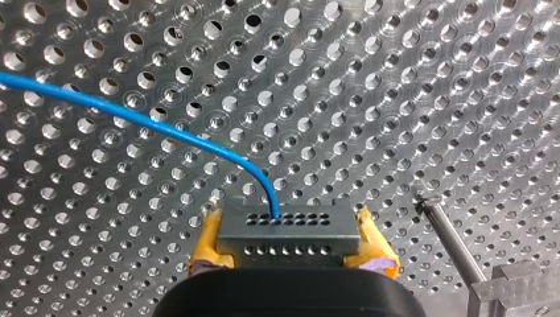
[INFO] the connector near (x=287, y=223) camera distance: 0.121 meters
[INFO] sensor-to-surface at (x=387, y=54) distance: 0.213 meters
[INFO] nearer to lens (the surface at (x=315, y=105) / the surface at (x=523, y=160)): the surface at (x=315, y=105)
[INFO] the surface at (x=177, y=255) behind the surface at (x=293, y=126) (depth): 0.049 meters
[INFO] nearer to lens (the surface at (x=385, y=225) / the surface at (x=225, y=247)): the surface at (x=225, y=247)
